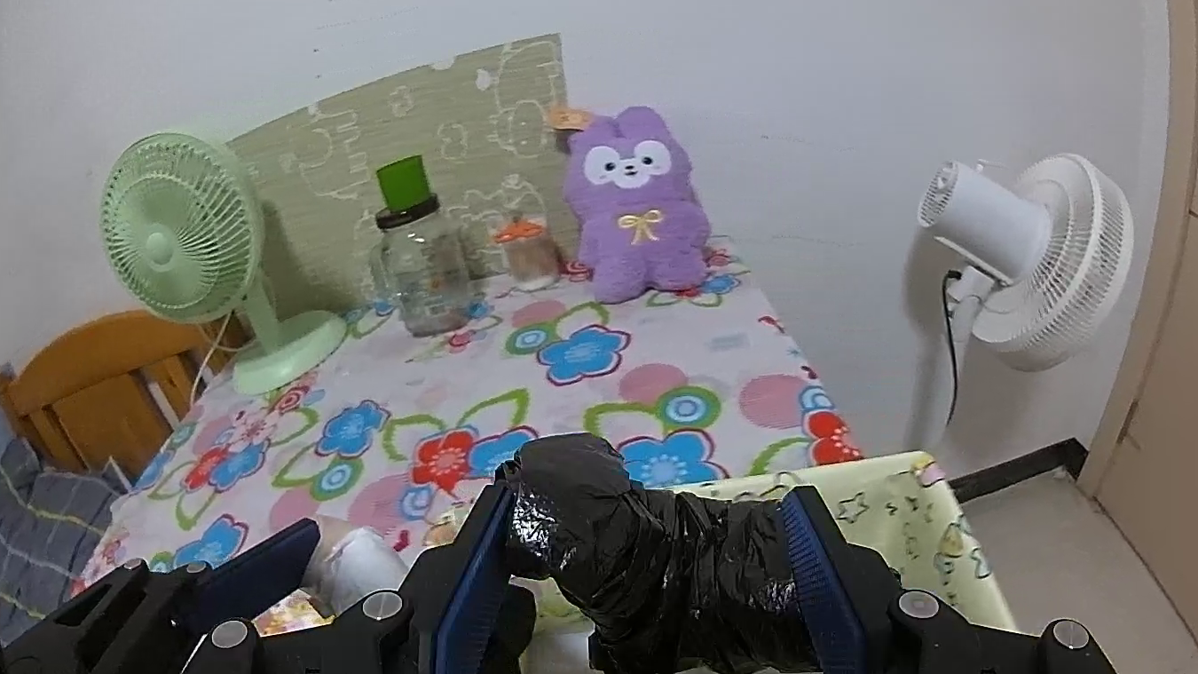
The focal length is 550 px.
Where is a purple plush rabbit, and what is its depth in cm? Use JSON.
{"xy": [626, 181], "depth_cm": 53.7}
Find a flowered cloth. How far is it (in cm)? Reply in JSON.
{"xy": [696, 381], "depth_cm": 42.2}
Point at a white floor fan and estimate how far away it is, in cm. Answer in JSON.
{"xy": [1045, 245], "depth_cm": 50.7}
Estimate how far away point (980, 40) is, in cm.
56.5
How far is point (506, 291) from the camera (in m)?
0.625
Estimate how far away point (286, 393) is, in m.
0.507
